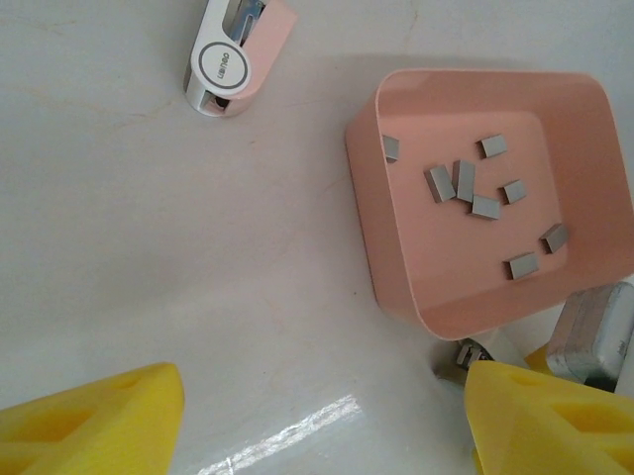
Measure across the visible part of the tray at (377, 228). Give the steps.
Actual size ≈ 13.2 cm
Edges: (466, 70), (518, 318)
Size in pixels = sqrt((518 - 466)^2 + (318 - 70)^2) = 253 px
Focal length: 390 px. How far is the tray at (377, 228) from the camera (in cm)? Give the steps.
Depth = focal length * actual size / size in pixels = 390 * 13.2 / 253 = 20.3 cm
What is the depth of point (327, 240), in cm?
20.6
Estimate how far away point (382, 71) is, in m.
0.232
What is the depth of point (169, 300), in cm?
17.3
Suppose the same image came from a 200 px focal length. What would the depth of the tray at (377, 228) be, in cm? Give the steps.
Depth = focal length * actual size / size in pixels = 200 * 13.2 / 253 = 10.4 cm
